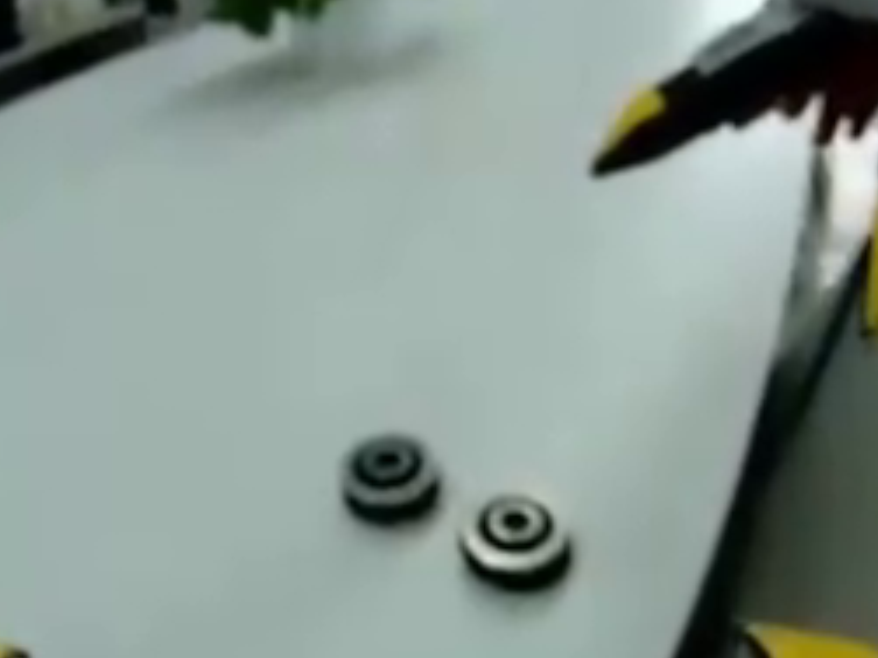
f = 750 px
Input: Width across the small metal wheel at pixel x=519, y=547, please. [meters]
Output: 0.041 m.
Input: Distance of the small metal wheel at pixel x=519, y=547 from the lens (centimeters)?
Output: 27.2 cm.
